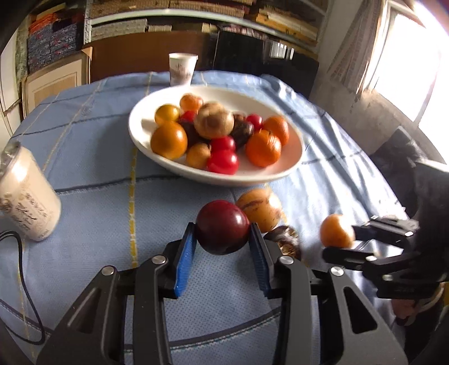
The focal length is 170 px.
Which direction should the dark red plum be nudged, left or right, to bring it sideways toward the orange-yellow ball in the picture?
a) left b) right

b

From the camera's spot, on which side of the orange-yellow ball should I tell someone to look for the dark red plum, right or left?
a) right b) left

b

